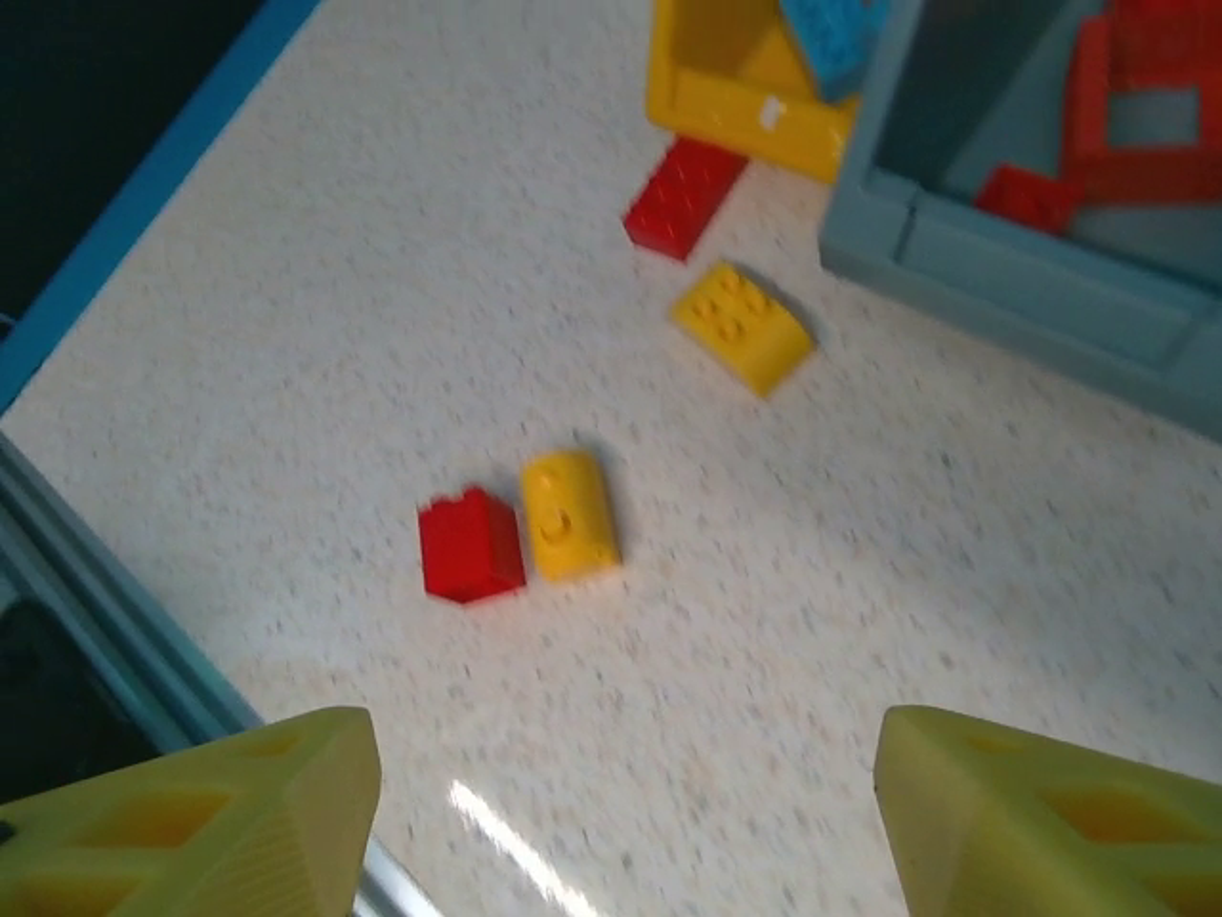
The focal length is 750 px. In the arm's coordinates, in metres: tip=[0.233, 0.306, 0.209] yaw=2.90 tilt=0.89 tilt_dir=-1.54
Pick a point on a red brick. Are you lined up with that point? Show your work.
Red brick: pixel (468, 547)
Spot straight below the gripper: (802, 758)
Gap right in the image ≈ -0.121 m
Gap up in the image ≈ 0.081 m
Image right, in the arm's axes = (cos(yaw), sin(yaw)) = (cos(2.90), sin(2.90)) = (-0.971, 0.239)
Image up, in the arm's axes = (-sin(yaw), cos(yaw)) = (-0.239, -0.971)
Move = gap right × image right + gap up × image up = -0.121 × (-0.971, 0.239) + 0.081 × (-0.239, -0.971) = (0.098, -0.108) m
New position = tip + move = (0.233, 0.306) + (0.098, -0.108) = (0.331, 0.198) m
Length of the move = √(0.098² + (-0.108)²) = 0.146 m
Lined up (within 0.02 m)? 0.146 ≥ 0.02, so no
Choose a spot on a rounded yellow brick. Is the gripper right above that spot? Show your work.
Rounded yellow brick: pixel (569, 512)
Spot straight below the gripper: (802, 758)
Gap right in the image ≈ -0.078 m
Gap up in the image ≈ 0.092 m
Image right, in the arm's axes = (cos(yaw), sin(yaw)) = (cos(2.90), sin(2.90)) = (-0.971, 0.239)
Image up, in the arm's axes = (-sin(yaw), cos(yaw)) = (-0.239, -0.971)
Move = gap right × image right + gap up × image up = -0.078 × (-0.971, 0.239) + 0.092 × (-0.239, -0.971) = (0.054, -0.108) m
New position = tip + move = (0.233, 0.306) + (0.054, -0.108) = (0.287, 0.198) m
Length of the move = √(0.054² + (-0.108)²) = 0.121 m
Lined up (within 0.02 m)? 0.121 ≥ 0.02, so no
